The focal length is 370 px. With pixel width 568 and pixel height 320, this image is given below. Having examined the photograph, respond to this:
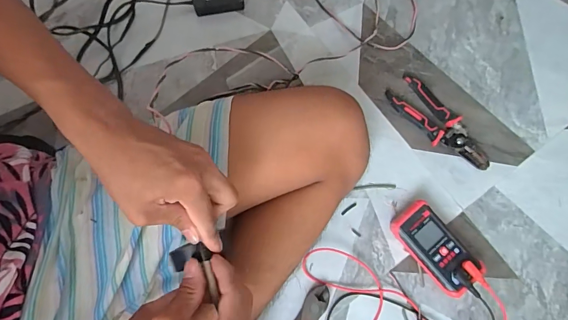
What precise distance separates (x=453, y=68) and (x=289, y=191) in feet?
1.191

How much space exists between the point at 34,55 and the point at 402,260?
0.462 metres

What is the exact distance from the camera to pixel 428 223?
18.97 inches

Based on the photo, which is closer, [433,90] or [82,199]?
[82,199]

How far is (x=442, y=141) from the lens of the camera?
534 millimetres

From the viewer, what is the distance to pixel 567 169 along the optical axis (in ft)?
1.769

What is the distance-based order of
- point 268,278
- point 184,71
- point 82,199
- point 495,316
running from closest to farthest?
point 82,199
point 268,278
point 495,316
point 184,71

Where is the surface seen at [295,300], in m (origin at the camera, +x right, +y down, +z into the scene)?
(0.015, 0.181, 0.473)

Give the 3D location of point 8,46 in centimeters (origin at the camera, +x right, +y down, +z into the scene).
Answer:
(-20.2, -8.3, 26.9)

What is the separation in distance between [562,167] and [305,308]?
42.7 cm

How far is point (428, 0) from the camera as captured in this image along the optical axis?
1.988ft

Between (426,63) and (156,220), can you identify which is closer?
(156,220)

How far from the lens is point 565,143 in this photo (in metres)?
0.547

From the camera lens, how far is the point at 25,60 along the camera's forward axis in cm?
27.1

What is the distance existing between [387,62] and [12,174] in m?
0.509

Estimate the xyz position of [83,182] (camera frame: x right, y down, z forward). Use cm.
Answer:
(-20.1, 2.2, 36.8)

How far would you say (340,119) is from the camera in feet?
1.294

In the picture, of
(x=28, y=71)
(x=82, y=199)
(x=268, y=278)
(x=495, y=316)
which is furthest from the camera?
(x=495, y=316)

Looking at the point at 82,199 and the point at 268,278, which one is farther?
the point at 268,278

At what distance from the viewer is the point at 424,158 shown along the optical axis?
0.535 meters

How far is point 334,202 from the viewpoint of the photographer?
41.1 cm

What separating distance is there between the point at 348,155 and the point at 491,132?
28.1cm

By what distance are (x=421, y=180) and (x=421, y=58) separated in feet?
0.649
